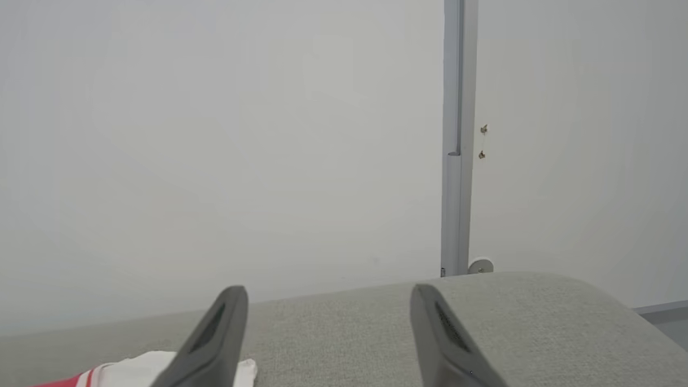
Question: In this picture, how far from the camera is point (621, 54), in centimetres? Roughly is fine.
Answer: approximately 64 centimetres

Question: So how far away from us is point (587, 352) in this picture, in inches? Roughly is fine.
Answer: approximately 13 inches

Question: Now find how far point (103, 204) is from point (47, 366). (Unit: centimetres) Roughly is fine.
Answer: approximately 23 centimetres

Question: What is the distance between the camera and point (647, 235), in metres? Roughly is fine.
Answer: approximately 0.74 metres

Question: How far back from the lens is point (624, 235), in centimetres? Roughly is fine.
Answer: approximately 73 centimetres

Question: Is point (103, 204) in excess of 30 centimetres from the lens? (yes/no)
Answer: yes

